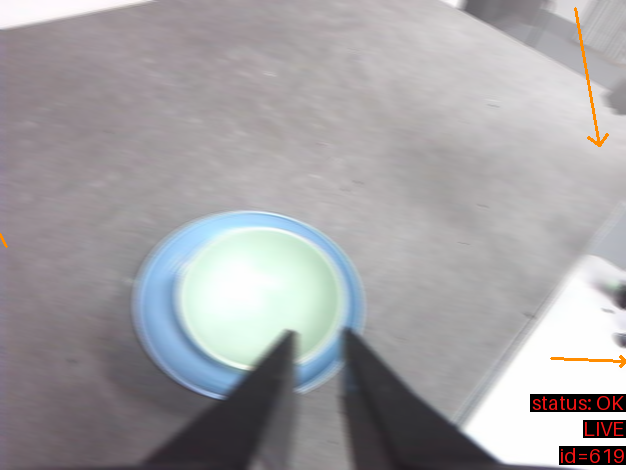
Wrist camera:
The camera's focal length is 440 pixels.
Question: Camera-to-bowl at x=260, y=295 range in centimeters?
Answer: 42.0 centimetres

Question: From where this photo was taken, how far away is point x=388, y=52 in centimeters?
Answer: 81.2 centimetres

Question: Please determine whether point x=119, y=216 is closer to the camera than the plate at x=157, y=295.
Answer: no

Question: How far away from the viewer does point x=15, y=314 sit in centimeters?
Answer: 37.8 centimetres

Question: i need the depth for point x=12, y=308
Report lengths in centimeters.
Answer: 38.1 centimetres

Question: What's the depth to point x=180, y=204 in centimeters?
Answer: 49.0 centimetres

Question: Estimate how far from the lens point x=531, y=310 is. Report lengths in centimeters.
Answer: 47.8 centimetres

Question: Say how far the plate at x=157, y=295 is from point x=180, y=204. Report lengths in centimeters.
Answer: 12.4 centimetres

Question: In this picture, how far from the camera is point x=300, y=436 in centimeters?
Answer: 35.6 centimetres

